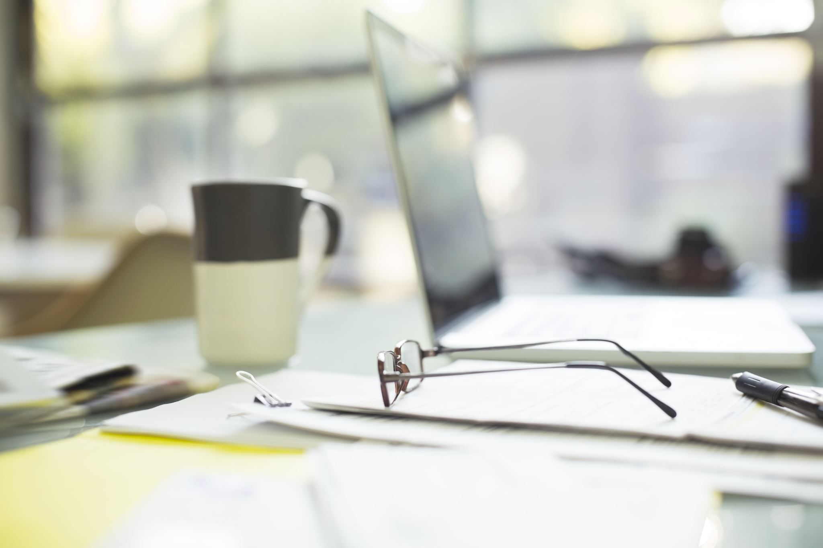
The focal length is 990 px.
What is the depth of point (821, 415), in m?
0.426
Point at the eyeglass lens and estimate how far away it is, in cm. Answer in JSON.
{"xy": [388, 367], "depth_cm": 46.5}
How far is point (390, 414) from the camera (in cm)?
44.8
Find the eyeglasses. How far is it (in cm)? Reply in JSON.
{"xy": [412, 368], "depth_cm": 50.6}
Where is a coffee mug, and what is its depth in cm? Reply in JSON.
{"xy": [252, 267], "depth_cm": 58.7}
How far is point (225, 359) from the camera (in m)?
0.602
